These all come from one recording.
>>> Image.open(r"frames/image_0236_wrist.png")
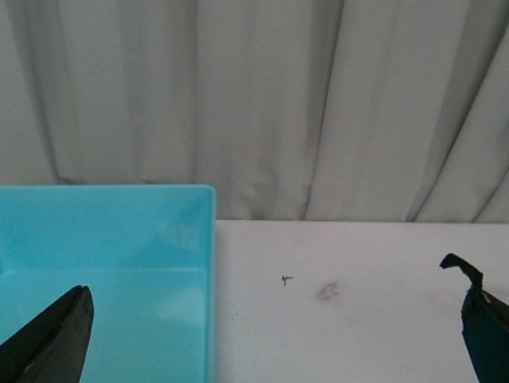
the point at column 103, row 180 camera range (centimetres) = 52.9
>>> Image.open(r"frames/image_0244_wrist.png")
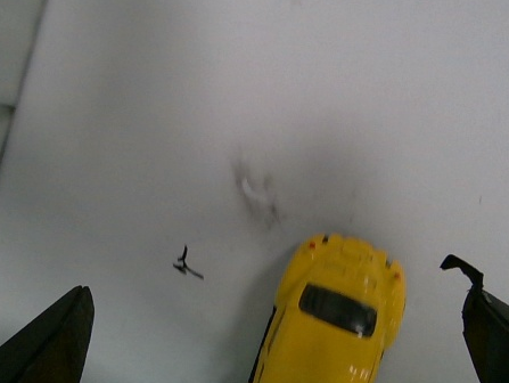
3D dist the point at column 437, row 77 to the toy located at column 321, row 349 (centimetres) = 10.9
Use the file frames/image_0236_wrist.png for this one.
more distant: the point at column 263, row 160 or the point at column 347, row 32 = point at column 263, row 160
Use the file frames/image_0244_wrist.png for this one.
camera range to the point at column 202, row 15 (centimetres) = 19.4
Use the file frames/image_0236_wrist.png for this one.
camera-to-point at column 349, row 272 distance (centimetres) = 50.5
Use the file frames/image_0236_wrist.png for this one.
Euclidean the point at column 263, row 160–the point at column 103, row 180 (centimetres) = 19.1
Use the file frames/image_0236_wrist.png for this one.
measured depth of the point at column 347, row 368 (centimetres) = 39.8
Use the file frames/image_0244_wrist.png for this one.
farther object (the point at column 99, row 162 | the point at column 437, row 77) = point at column 99, row 162
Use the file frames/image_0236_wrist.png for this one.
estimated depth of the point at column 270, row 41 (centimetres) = 44.2
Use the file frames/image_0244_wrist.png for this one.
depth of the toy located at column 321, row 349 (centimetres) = 15.4
